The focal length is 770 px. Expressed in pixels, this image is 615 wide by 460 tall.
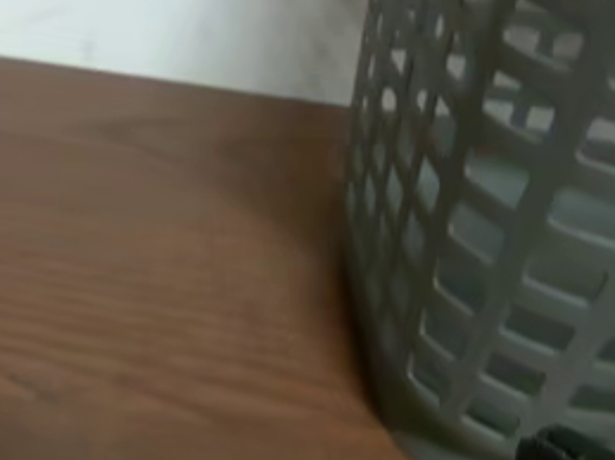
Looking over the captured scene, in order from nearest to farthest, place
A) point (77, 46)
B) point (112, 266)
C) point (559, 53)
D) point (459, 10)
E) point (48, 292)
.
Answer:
point (559, 53) < point (459, 10) < point (48, 292) < point (112, 266) < point (77, 46)

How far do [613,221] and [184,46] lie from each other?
0.418 meters

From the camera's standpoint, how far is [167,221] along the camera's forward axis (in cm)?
44.2

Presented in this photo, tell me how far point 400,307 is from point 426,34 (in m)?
0.104

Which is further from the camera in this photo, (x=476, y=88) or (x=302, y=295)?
(x=302, y=295)

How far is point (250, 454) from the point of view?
319 millimetres

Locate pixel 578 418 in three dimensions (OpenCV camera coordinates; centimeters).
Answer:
(8.8, 6.3, 28.8)

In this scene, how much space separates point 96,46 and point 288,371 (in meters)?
0.338

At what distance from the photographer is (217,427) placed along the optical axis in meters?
0.325

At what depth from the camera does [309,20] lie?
1.959 feet

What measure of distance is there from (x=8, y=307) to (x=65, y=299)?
0.028 metres

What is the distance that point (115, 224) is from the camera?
0.427 m

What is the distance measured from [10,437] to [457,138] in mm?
199

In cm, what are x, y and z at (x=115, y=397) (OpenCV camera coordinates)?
(-8.2, 7.1, 32.2)

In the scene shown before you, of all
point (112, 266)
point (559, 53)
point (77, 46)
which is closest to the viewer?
point (559, 53)

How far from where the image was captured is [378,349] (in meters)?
0.350

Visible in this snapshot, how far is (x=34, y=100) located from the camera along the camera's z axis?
52.7 centimetres

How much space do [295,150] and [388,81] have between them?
21.5 centimetres

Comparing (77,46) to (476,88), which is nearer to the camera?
(476,88)

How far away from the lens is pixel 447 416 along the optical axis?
305 millimetres

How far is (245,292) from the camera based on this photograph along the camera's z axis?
15.98 inches

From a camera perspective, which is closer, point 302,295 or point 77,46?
point 302,295

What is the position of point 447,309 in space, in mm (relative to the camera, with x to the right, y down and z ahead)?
(46, 27, 284)
